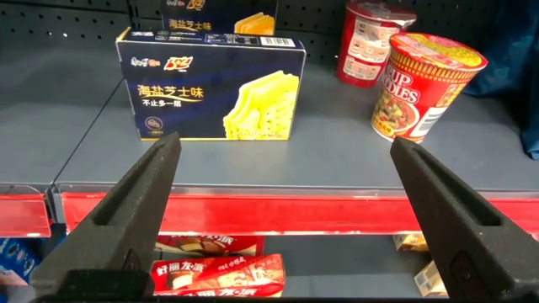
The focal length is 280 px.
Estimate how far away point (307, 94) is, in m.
0.394
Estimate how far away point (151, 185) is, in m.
0.093
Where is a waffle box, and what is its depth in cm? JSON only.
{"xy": [214, 82], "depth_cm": 24.8}
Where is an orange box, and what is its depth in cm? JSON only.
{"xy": [240, 276], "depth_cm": 49.2}
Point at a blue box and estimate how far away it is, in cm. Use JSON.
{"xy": [19, 261], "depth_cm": 50.7}
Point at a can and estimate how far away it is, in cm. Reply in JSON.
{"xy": [434, 64], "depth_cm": 25.2}
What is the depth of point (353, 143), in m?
0.320
